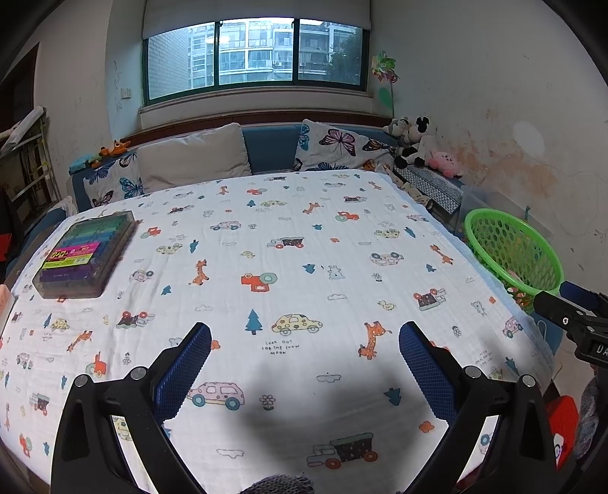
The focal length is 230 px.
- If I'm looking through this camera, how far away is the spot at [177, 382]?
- 7.1 cm
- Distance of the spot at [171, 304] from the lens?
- 25.1 cm
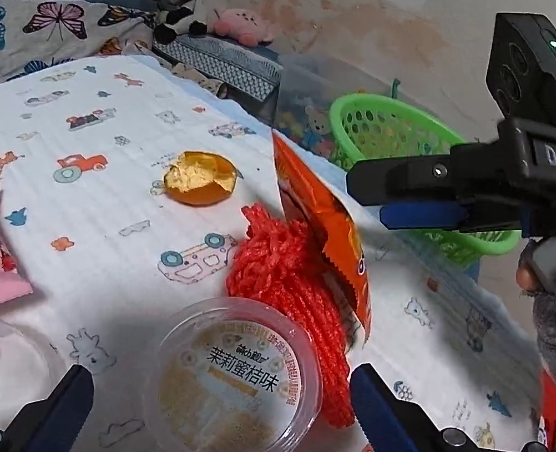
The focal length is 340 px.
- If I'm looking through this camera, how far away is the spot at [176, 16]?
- 108.5 cm
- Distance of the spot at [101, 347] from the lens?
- 14.0 cm
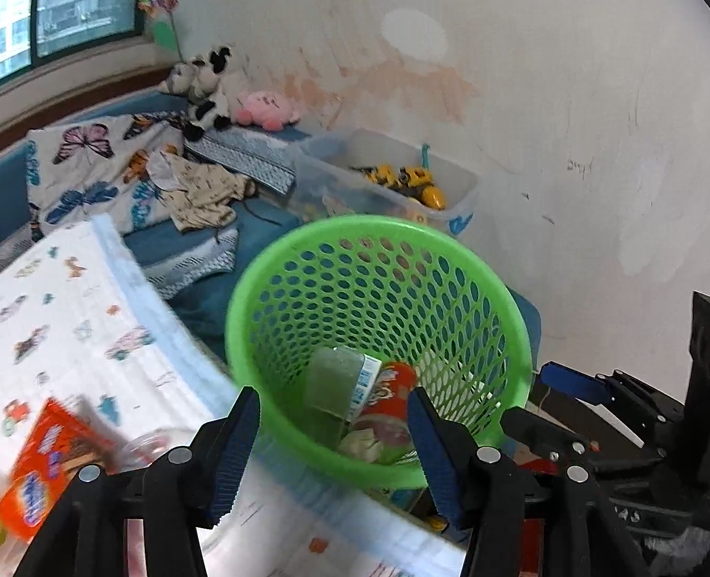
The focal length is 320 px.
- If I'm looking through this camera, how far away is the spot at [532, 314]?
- 82.3 cm
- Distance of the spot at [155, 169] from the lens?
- 82.7 cm
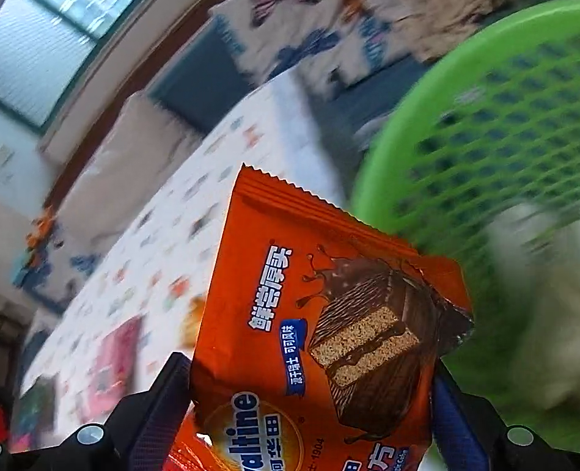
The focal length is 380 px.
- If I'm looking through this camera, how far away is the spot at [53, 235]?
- 134.3 cm
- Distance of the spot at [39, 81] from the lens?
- 172.1 cm
